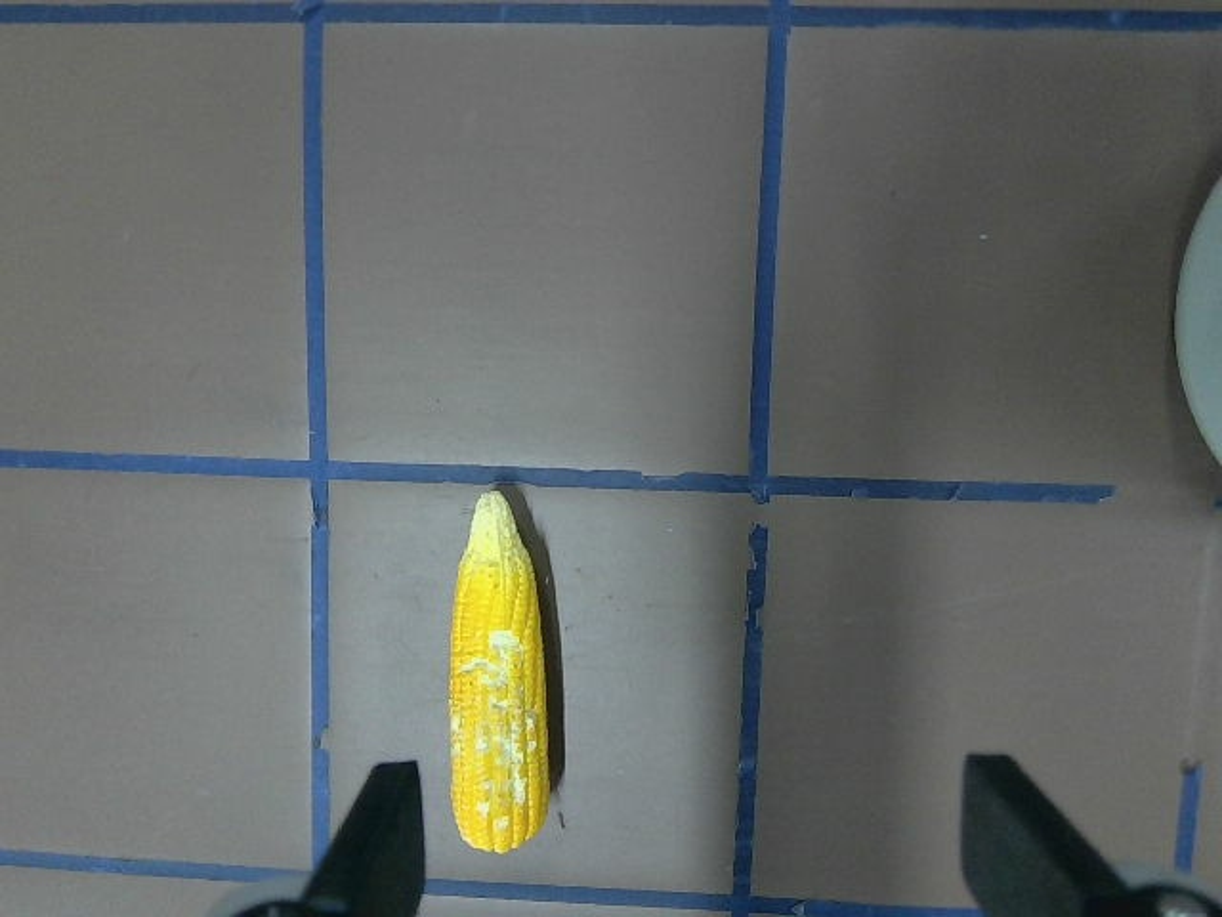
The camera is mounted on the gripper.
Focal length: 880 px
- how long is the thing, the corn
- 0.188 m
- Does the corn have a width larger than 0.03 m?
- yes
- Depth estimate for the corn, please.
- 0.456 m
